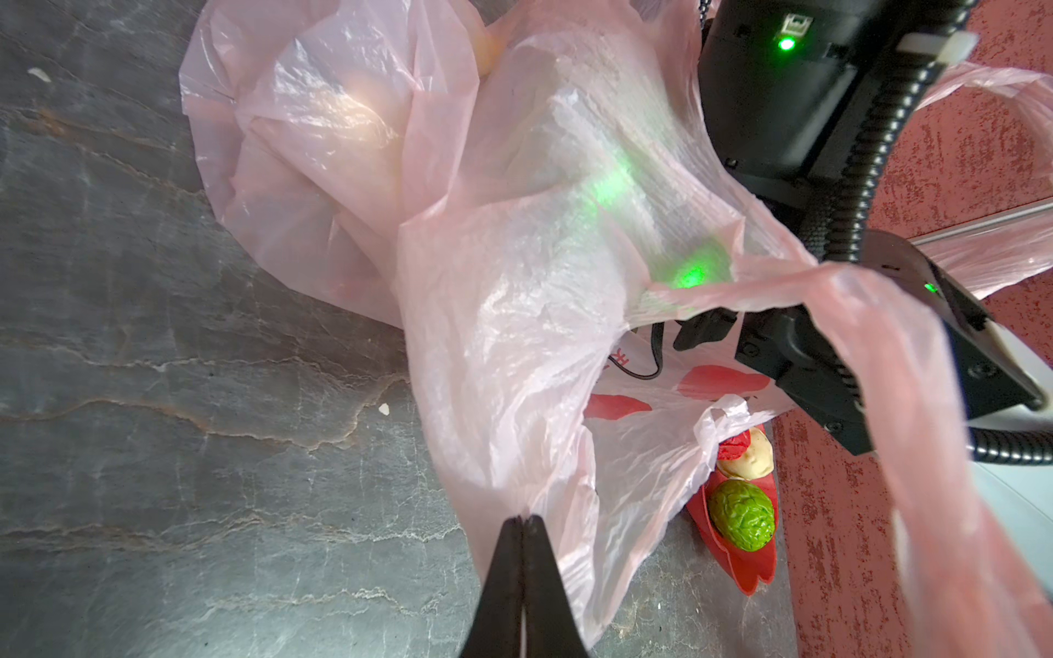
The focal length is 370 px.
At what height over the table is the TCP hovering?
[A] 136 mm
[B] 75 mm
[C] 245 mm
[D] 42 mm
A
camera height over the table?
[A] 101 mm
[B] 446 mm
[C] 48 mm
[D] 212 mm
D
